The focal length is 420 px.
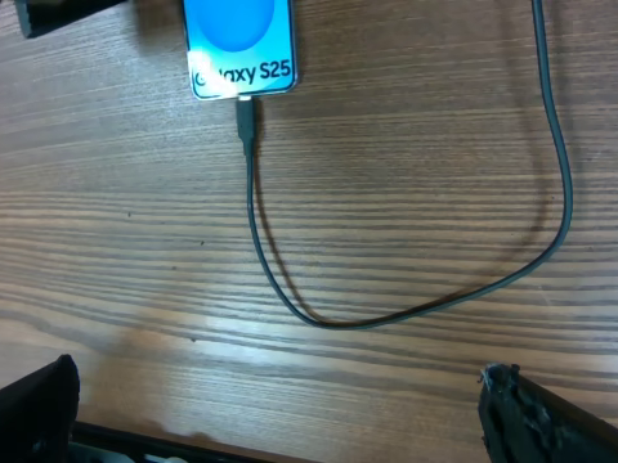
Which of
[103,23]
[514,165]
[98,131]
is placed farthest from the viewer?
[98,131]

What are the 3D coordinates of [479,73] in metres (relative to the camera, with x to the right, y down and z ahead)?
(0.089, -0.083, 0.224)

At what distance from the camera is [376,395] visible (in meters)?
0.297

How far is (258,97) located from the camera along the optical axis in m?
0.258

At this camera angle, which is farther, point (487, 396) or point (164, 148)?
point (164, 148)

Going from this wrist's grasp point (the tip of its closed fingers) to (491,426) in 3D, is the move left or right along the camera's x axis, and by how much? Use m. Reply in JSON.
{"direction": "right", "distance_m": 0.046}

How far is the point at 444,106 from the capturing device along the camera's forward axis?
9.15 inches

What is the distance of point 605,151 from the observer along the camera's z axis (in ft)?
0.720

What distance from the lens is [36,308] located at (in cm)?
36.9

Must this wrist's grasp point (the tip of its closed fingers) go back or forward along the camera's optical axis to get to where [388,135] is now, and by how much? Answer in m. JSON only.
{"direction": "forward", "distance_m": 0.150}

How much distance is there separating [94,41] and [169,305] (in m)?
0.200

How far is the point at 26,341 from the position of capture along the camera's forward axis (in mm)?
387

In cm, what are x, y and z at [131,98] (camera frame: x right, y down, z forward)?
(-12.3, -9.3, 28.2)

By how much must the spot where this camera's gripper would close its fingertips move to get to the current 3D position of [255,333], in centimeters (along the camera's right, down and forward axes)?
(-3.3, 4.2, 21.5)

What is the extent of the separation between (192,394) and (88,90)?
9.96 inches

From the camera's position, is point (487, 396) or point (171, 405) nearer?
point (487, 396)

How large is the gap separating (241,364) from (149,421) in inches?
4.90

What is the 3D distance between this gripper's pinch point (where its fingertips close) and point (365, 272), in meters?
0.183

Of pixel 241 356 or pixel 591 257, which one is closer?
pixel 591 257

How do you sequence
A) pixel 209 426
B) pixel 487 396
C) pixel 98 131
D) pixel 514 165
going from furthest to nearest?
1. pixel 209 426
2. pixel 98 131
3. pixel 514 165
4. pixel 487 396

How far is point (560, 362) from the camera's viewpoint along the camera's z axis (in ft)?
0.839

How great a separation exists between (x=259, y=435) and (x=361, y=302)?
15.2 centimetres

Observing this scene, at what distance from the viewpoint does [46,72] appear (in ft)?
0.966

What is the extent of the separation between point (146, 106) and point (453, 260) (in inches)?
8.88

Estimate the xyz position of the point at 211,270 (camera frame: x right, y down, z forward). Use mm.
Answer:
(-72, 29, 304)

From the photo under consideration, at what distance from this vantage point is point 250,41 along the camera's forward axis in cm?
24.2

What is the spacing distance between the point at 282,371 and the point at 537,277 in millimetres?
182
